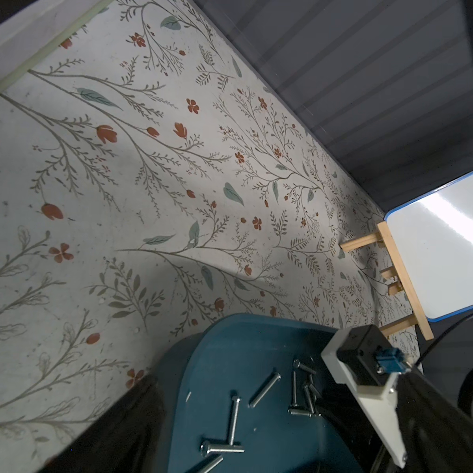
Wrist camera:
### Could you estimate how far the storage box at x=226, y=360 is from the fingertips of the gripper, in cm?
15.5 centimeters

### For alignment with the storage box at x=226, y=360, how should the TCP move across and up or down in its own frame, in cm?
4.4 centimeters to the left, 11.0 centimeters down

